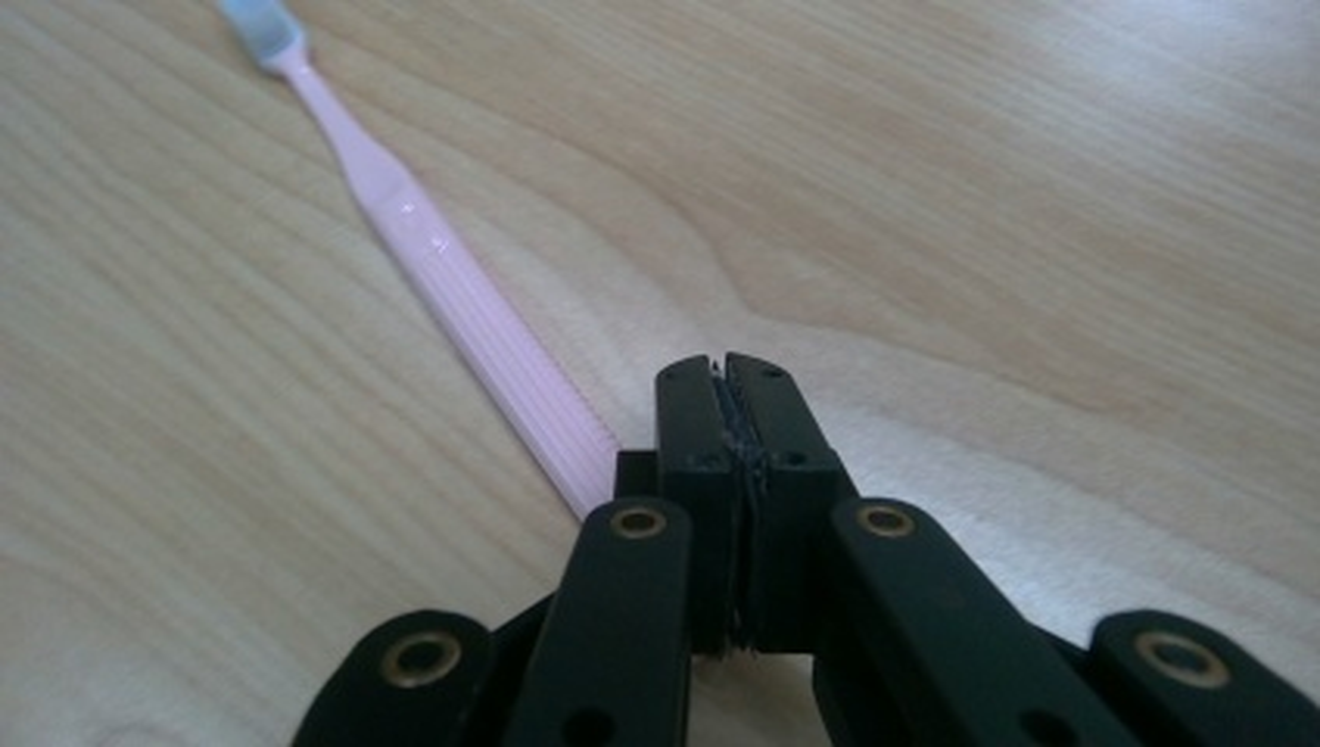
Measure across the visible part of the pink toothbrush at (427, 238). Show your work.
Physical span: about 1.3 cm
Edges: (396, 262), (446, 225)
Span in the image = sqrt((446 - 396)^2 + (262 - 225)^2) = 62 px
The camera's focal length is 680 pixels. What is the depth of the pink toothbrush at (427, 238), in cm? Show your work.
Depth = focal length * physical span / span in the image = 680 * 1.3 / 62 = 14.3 cm
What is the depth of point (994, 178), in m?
0.132
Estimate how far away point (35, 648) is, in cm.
11.5
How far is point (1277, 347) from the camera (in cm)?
11.5
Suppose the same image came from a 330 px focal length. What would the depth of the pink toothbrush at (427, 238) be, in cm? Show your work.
Depth = focal length * physical span / span in the image = 330 * 1.3 / 62 = 6.9 cm
